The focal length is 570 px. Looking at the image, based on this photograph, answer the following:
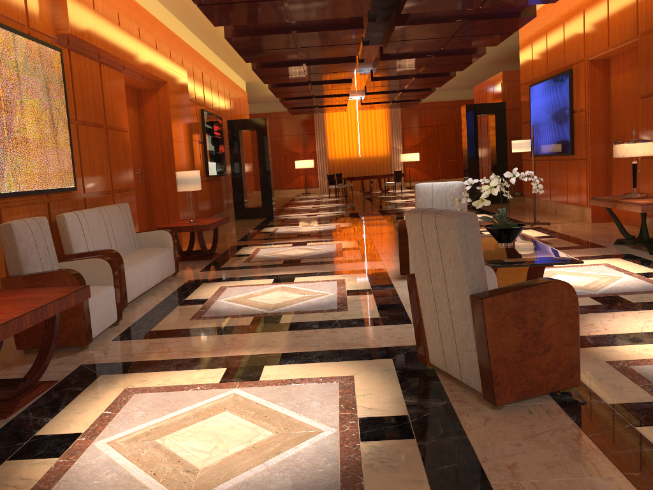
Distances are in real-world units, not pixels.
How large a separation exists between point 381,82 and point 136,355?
12.1 meters

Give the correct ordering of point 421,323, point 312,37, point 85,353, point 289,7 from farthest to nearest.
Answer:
point 312,37, point 289,7, point 85,353, point 421,323

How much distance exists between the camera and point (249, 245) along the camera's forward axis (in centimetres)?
923

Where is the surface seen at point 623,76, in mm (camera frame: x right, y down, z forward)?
(4556, -2227, 8654)

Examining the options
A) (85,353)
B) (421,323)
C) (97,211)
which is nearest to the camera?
(421,323)

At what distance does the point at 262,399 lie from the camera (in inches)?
119

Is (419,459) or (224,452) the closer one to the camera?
(419,459)

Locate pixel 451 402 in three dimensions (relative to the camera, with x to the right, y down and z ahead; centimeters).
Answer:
(63, 91, 284)

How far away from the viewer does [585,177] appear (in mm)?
9374

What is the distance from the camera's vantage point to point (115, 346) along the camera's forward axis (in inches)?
164

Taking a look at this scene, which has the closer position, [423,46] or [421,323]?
[421,323]

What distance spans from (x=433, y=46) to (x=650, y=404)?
8.78 m

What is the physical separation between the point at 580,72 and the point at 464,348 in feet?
26.1

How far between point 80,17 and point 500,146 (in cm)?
1057

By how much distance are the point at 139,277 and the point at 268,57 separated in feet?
20.2

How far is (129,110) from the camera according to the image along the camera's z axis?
8.81 m

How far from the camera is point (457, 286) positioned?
2.78m

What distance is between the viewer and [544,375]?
2.75 m

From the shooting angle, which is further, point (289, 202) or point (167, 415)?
point (289, 202)

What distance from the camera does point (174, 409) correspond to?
117 inches

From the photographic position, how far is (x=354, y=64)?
11767 mm

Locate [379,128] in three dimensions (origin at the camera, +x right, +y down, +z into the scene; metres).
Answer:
(2.36, -4.21, 25.34)

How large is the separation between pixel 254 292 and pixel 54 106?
2.70m
